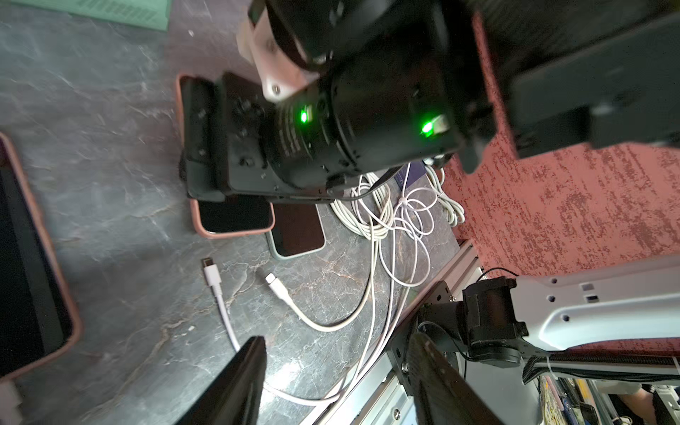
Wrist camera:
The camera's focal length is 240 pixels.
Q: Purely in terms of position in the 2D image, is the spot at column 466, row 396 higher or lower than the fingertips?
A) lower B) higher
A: A)
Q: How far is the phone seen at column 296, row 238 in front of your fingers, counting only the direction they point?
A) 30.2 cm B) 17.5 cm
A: B)
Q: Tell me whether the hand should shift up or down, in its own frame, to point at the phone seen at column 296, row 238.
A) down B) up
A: A)
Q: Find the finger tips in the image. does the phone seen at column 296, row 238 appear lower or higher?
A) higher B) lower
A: A)
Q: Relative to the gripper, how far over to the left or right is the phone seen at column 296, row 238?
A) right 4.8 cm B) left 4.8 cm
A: B)
